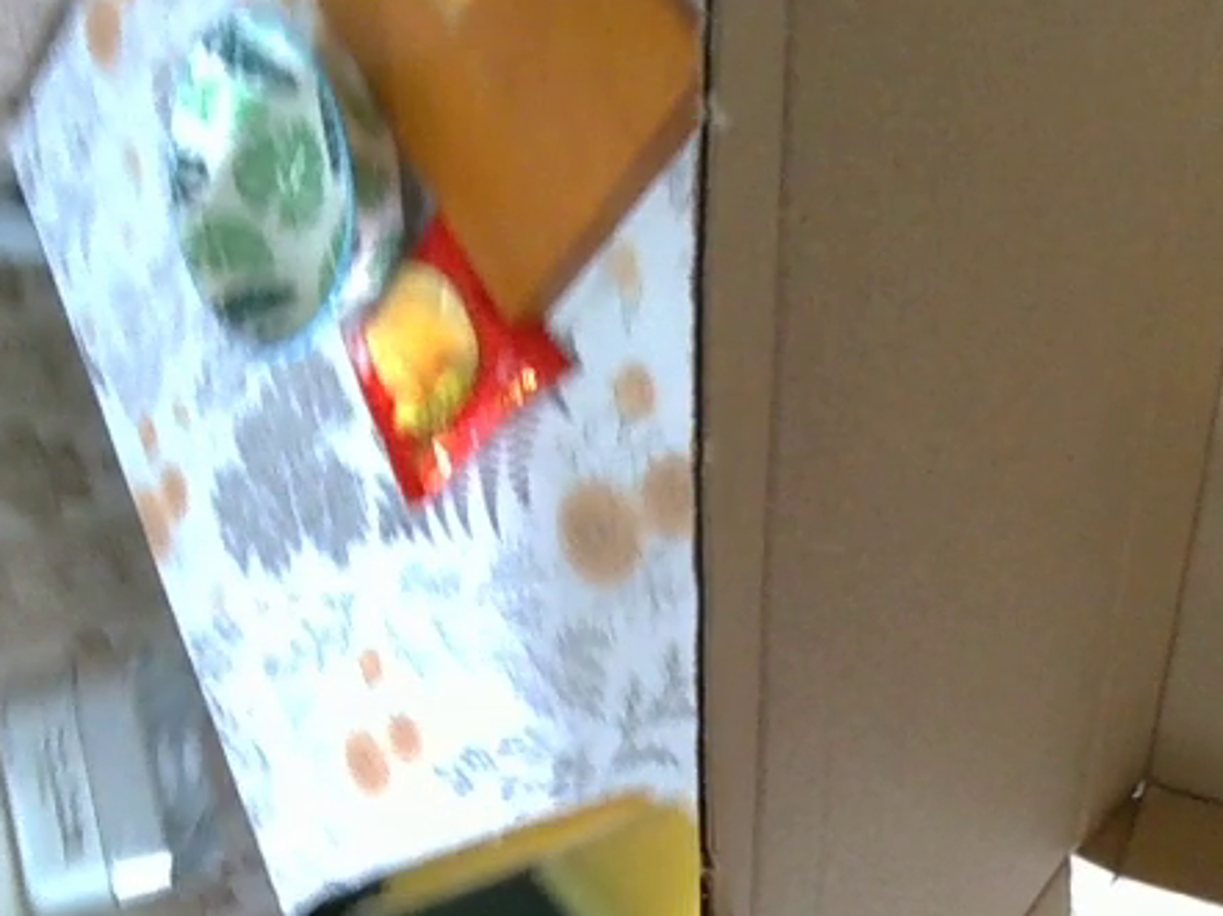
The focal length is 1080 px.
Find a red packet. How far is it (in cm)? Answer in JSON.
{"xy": [446, 369], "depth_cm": 42.0}
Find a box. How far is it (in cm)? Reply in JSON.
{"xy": [1141, 305], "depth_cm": 19.5}
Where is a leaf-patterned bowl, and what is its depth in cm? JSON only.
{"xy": [280, 153], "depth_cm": 44.6}
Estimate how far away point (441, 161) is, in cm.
39.5
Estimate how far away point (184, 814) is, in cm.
19.2
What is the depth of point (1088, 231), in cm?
16.7
